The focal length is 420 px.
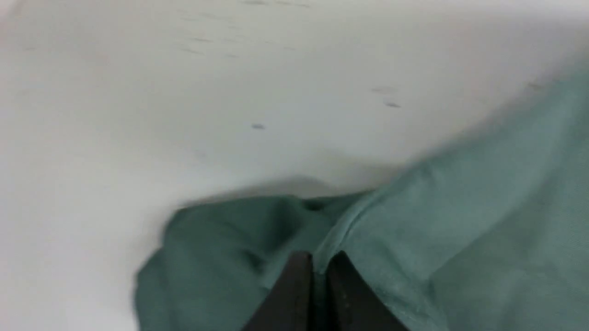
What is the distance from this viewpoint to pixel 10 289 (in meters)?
0.535

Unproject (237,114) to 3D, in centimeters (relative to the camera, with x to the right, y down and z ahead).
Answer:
(-5.2, -4.6, 32.8)

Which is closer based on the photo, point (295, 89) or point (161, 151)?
point (295, 89)

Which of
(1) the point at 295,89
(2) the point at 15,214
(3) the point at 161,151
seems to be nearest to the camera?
(1) the point at 295,89

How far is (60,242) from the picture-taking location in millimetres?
472

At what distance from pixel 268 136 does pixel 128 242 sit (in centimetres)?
20.1

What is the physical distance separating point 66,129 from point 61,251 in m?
0.139

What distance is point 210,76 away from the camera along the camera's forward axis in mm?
336

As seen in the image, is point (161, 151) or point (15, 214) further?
point (15, 214)

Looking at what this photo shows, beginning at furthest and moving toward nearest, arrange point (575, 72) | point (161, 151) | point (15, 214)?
1. point (15, 214)
2. point (161, 151)
3. point (575, 72)

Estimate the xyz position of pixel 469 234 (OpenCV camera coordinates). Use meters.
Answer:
(0.098, 0.036, 0.247)

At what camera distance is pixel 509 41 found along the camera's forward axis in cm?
23.1

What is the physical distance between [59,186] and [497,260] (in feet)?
1.434

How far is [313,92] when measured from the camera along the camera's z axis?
291mm

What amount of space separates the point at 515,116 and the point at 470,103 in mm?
25

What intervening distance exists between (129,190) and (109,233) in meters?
0.059

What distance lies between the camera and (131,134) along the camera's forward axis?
39.2 centimetres

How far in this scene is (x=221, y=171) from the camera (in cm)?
34.4

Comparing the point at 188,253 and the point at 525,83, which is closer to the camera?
the point at 525,83

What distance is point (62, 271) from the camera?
18.74 inches

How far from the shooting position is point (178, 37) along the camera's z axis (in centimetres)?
34.5

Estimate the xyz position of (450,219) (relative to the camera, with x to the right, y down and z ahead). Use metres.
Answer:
(0.087, 0.028, 0.247)

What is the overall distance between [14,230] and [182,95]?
329 mm
